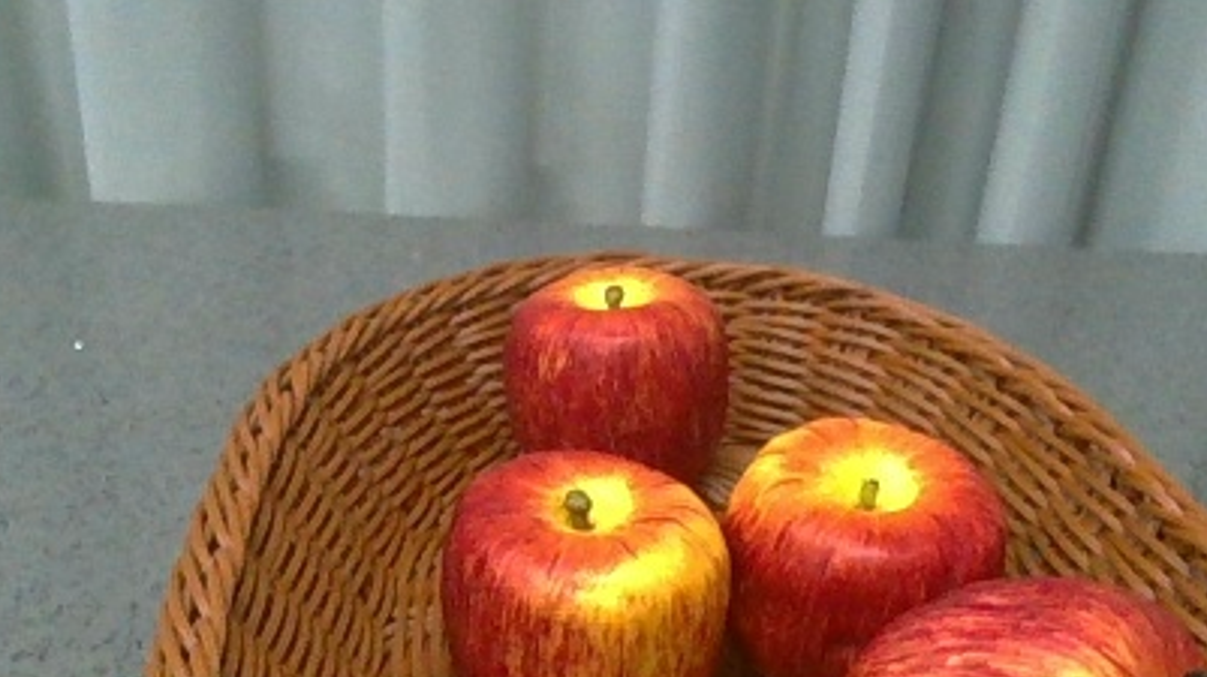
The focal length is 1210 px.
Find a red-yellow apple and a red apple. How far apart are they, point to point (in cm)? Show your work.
Red-yellow apple: at (856, 522), depth: about 26.9 cm
Red apple: at (582, 573), depth: about 26.2 cm
Offset in the image plane: about 6.2 cm
Depth offset = 26.9 - 26.2 = 0.7 cm
Distance = sqrt(offset in the image plane^2 + depth offset^2) = sqrt(6.2^2 + 0.7^2) = 6.2 cm
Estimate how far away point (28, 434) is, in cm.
44.7
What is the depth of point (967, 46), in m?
0.632
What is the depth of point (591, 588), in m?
0.260
